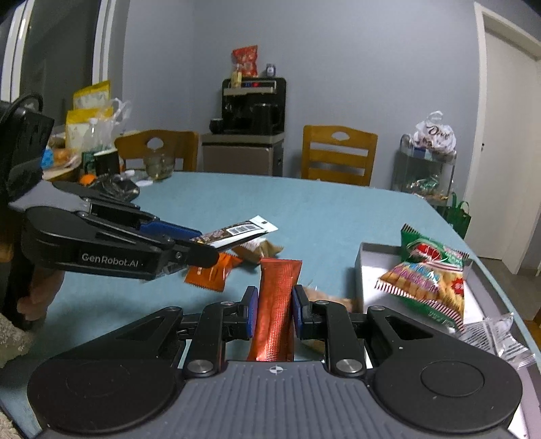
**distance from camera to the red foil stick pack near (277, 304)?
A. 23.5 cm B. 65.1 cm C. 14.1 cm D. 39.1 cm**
C. 14.1 cm

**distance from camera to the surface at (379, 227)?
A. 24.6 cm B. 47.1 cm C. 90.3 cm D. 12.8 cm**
B. 47.1 cm

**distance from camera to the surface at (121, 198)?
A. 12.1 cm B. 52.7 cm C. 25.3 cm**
B. 52.7 cm

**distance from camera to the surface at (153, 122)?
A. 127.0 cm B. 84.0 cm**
A. 127.0 cm

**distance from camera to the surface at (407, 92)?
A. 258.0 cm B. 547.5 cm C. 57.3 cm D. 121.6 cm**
D. 121.6 cm

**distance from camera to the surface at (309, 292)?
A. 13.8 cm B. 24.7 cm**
B. 24.7 cm

